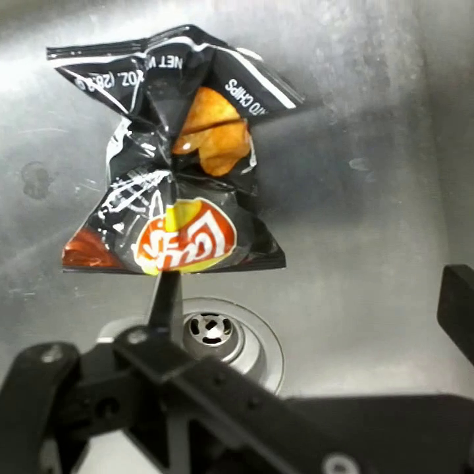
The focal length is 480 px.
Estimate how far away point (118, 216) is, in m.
0.250
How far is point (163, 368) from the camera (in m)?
0.097
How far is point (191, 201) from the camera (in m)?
0.243
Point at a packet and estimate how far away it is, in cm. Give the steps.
Position in the image: (173, 221)
Edges: (171, 29), (189, 272)
Size in pixels = √((189 - 171)² + (272 - 29)²) = 244 px
Physical size ≈ 11.6 cm
Distance from the camera = focal length · physical size / size in pixels = 480 · 11.6 / 244 = 22.8 cm
